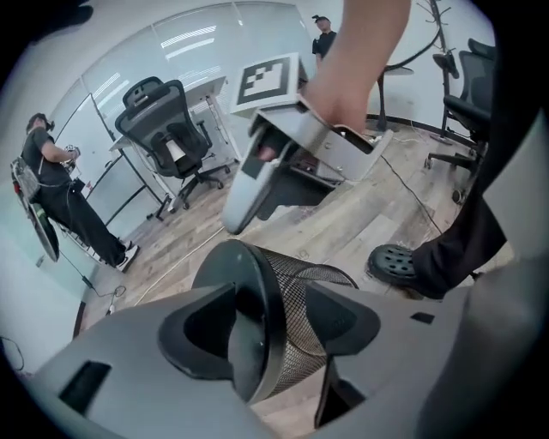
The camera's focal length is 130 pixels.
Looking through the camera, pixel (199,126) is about 0.97 m away.
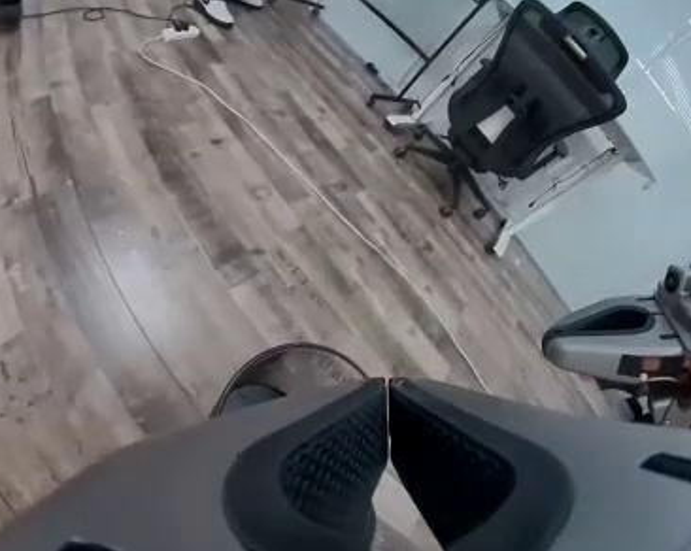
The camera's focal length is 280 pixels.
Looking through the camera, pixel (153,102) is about 0.73 m away.
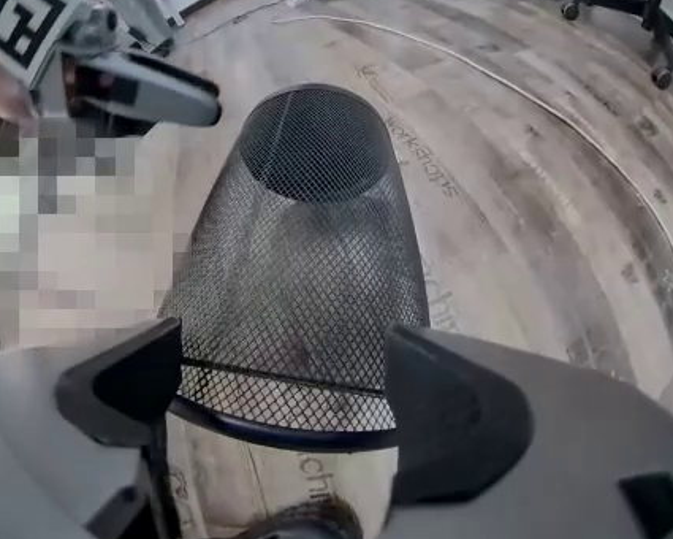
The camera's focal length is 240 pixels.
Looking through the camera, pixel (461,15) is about 0.47 m away.
